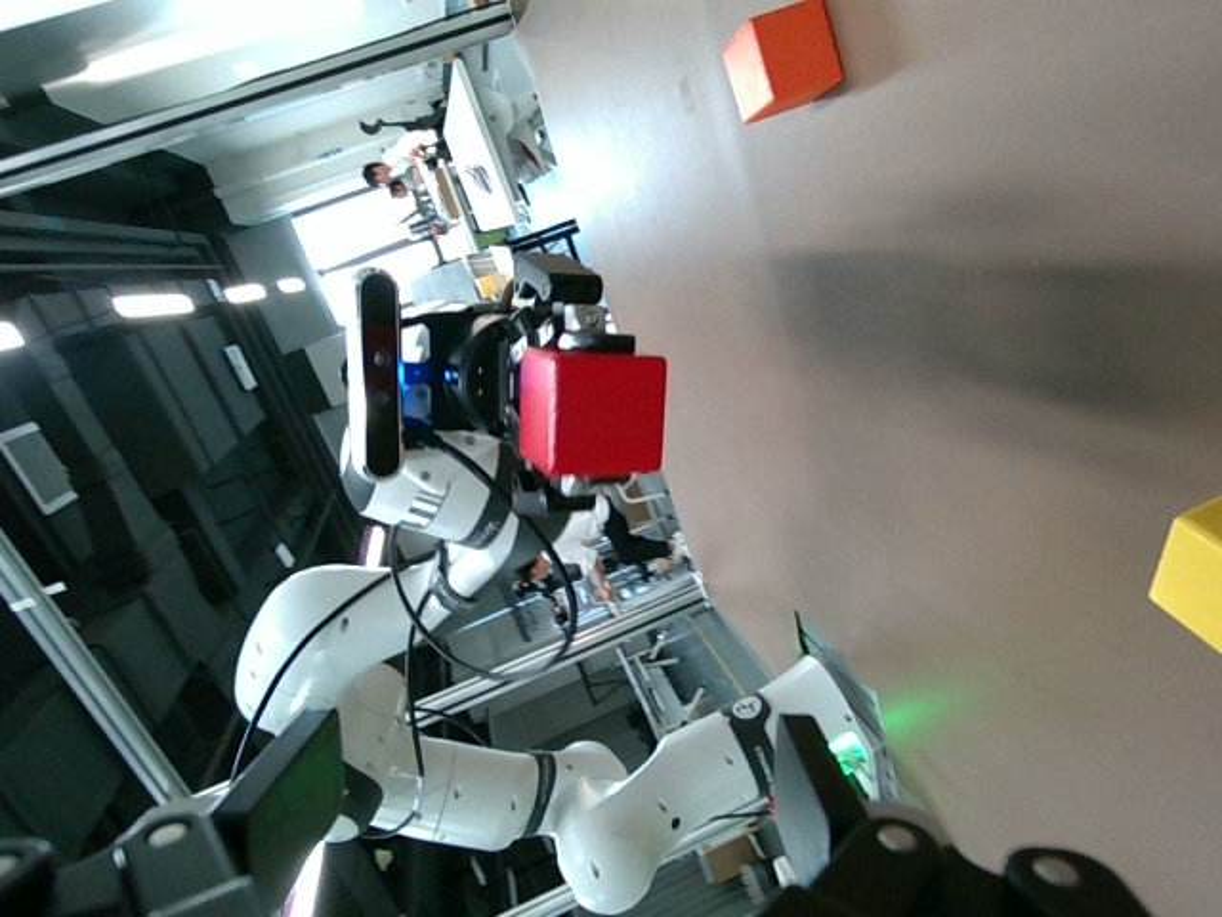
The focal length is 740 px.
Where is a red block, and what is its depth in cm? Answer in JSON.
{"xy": [592, 405], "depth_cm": 33.3}
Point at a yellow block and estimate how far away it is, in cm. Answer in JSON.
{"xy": [1186, 587], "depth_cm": 27.7}
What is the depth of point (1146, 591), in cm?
36.6
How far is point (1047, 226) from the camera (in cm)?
34.0
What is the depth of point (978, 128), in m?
0.357
